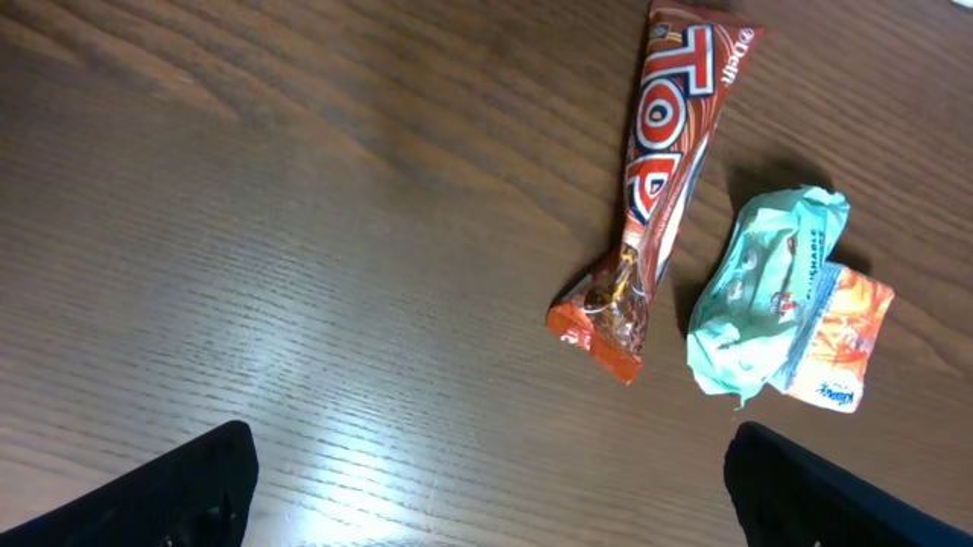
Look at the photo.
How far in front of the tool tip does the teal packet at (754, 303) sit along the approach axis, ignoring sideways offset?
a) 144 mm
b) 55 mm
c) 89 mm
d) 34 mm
a) 144 mm
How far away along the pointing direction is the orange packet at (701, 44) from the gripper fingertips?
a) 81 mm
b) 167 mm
b) 167 mm
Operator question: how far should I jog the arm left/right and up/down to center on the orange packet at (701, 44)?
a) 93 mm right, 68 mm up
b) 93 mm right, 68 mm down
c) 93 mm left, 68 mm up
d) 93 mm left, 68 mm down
a) 93 mm right, 68 mm up
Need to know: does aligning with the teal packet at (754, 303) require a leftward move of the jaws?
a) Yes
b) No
b) No
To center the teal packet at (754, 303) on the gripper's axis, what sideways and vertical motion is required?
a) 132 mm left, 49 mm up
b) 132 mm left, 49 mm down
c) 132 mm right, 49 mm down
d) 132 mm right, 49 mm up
c) 132 mm right, 49 mm down
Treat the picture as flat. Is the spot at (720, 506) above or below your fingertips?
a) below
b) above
a) below
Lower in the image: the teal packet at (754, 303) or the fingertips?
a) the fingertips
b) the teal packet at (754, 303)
a) the fingertips
